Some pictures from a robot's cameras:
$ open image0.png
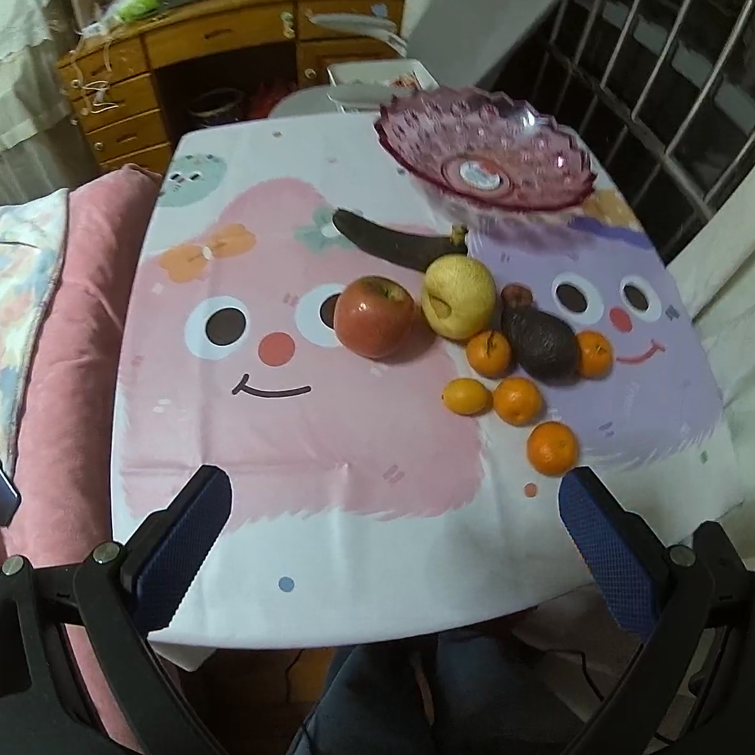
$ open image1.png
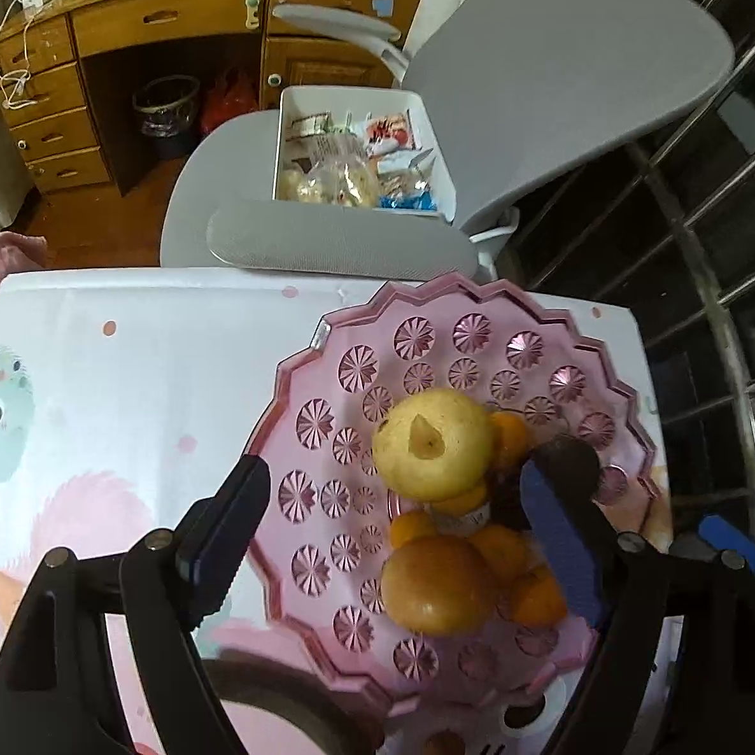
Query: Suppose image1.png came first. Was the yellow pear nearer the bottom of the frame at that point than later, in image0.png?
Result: yes
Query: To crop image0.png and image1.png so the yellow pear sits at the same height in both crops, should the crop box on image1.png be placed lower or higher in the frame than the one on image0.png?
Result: lower
